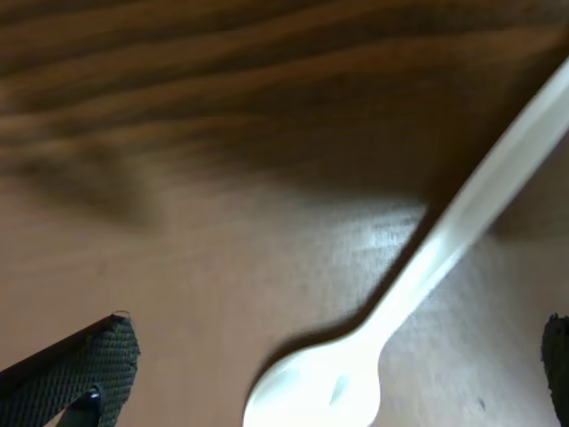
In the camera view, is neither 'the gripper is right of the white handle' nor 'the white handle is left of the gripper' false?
no

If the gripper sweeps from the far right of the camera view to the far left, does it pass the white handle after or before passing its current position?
before

